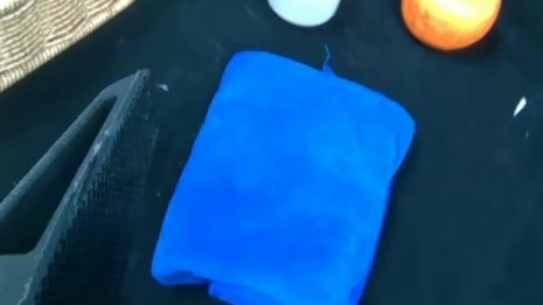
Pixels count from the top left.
Camera distance of the cloth located at (286,192)? Answer in a sentence.
The cloth located at (286,192) has a depth from the camera of 11.7 in.
In this picture, how far from the camera is the spot at (306,75)? Answer in a sentence.
The camera's distance to the spot at (306,75) comes out to 13.2 in.
Which is at a greater distance from the camera, the spot at (510,38) or the spot at (226,258)? Answer in a sentence.
Seen from the camera, of the spot at (510,38) and the spot at (226,258) the further one is the spot at (510,38).
How much distance separates the camera from the spot at (165,15)? Answer in a sentence.
The spot at (165,15) has a depth from the camera of 14.8 in.
From where this photo was taken, how far away is the spot at (4,177)? Answer in a sentence.
The spot at (4,177) lies at roughly 12.2 in from the camera.
the spot at (48,96) or the spot at (284,239) nearer to camera
Answer in a sentence.
Out of the spot at (48,96) and the spot at (284,239), closest to the camera is the spot at (284,239).
